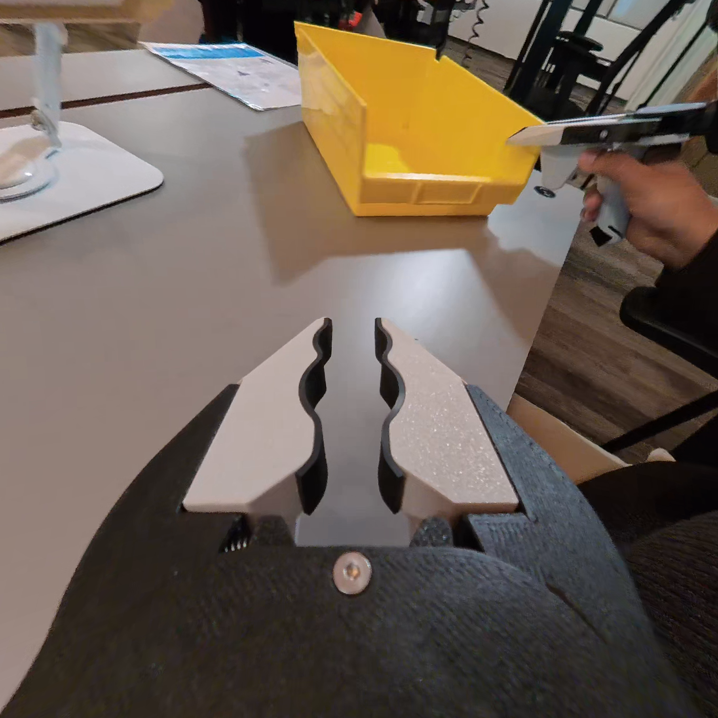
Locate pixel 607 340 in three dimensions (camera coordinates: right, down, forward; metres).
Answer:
(1.143, -0.089, 1.480)

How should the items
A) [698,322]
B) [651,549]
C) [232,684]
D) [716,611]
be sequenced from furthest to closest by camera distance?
[698,322], [651,549], [716,611], [232,684]

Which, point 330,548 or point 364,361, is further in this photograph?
point 364,361

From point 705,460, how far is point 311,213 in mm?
485

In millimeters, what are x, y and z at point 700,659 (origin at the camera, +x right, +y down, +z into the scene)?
(158, 139, 151)

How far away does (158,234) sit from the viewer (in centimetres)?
27.6

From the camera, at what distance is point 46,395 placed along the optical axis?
0.591 feet

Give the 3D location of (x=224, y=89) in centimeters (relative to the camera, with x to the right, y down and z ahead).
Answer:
(-21.1, -42.1, 49.0)

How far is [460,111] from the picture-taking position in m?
0.43

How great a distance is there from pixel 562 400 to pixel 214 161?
1.32 m

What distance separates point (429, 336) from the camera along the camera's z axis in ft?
0.87

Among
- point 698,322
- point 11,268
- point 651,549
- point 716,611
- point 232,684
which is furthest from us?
point 698,322

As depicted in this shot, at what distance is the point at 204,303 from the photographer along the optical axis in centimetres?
24.1

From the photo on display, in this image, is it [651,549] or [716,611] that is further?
[651,549]

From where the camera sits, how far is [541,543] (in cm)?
5.9

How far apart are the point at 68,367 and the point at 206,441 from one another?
181 millimetres

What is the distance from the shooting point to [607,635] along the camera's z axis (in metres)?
0.05

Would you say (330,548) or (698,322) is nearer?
(330,548)

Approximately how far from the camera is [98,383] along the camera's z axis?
0.623 feet

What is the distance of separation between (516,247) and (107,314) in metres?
0.41

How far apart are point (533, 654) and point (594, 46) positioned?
259.1cm

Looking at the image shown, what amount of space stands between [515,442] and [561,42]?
209.2 cm

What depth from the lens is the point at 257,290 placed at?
25.9cm
